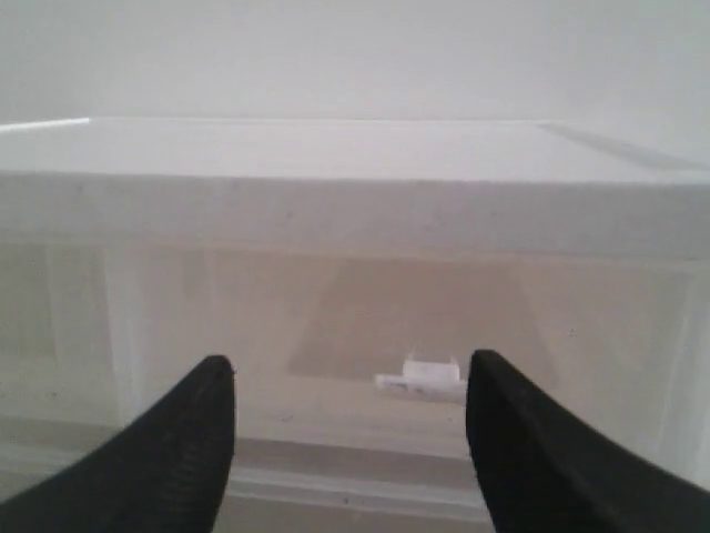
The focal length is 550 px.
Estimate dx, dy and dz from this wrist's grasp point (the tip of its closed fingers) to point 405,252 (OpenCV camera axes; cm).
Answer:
(1.5, -3.0, 2.6)

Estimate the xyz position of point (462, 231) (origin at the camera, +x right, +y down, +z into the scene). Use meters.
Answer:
(0.028, -0.003, 0.139)

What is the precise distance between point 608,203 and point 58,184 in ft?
0.473

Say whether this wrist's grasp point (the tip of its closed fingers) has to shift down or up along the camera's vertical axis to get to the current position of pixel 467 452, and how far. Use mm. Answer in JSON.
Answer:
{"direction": "down", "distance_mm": 32}

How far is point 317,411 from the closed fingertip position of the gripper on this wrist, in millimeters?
63

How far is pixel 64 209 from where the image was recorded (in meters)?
0.154

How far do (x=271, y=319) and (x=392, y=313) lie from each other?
0.038 meters

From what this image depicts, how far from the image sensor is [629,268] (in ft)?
0.482

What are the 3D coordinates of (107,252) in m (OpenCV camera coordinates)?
(-0.072, 0.003, 0.161)

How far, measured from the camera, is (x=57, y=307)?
0.574 feet

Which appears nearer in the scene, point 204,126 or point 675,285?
point 675,285

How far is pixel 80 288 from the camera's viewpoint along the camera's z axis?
6.69 inches

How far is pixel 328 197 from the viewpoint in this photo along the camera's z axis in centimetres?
14.2

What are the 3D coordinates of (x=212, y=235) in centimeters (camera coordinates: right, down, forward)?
(-3.9, -0.2, 15.1)

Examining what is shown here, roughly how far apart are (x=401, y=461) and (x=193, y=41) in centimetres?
31.9

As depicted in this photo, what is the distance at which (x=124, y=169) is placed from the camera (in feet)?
0.514

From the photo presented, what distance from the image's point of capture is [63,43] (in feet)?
1.293

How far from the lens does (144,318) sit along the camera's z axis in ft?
0.568

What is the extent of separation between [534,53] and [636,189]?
25.0cm

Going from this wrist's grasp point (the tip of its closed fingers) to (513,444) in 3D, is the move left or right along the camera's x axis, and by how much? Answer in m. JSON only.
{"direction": "right", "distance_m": 0.026}

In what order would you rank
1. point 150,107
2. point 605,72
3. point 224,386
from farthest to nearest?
point 150,107 → point 605,72 → point 224,386

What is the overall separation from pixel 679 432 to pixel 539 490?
0.352 ft

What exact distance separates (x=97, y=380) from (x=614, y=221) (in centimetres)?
16.2

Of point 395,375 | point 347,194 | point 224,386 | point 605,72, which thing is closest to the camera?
point 224,386

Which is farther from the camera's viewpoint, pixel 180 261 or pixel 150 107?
pixel 150 107

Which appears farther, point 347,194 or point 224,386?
point 347,194

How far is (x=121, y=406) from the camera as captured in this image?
18.1 centimetres
